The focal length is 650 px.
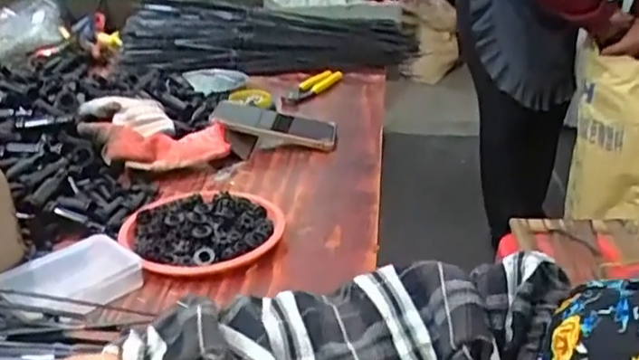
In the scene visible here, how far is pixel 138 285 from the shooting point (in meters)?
0.577

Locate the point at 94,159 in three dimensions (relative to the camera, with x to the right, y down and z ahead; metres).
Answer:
(-0.268, -0.024, 0.780)

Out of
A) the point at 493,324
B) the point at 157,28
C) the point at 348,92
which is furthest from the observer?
the point at 157,28

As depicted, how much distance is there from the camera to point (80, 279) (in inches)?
24.08

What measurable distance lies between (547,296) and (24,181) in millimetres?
564

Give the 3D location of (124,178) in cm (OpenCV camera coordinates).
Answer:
(-22.8, -0.2, 76.6)

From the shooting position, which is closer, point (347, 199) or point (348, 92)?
point (347, 199)

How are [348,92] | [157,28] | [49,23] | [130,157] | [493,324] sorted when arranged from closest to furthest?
[493,324], [130,157], [348,92], [157,28], [49,23]

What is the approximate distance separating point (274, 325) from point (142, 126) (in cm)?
58.4

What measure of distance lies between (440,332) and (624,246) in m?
1.047

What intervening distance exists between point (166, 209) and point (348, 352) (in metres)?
0.413

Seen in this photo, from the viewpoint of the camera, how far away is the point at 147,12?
124.9 cm

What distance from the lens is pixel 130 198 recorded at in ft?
2.339

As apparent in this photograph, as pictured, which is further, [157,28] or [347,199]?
[157,28]

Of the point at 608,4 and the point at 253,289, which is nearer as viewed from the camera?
the point at 253,289

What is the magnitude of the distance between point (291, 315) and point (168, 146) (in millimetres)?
534

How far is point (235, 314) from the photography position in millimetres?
302

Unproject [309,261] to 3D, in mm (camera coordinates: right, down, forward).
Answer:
(-10, 76, 605)

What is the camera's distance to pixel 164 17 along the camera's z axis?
1.241 metres

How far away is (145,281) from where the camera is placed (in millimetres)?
578

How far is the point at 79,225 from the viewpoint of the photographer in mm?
656

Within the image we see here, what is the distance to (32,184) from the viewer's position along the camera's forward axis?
687 mm

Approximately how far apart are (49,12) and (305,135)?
0.866 m
